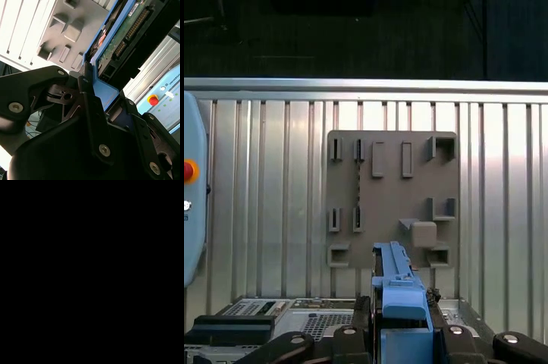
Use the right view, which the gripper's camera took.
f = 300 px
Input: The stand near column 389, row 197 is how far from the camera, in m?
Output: 0.474 m
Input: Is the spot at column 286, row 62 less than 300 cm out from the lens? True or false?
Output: true
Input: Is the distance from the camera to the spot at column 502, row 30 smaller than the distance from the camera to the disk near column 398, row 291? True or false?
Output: false
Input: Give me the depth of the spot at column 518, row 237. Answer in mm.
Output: 476 mm
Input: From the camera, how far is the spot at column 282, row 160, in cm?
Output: 48.9 cm
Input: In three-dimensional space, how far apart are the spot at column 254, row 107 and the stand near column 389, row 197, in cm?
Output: 26.4 cm
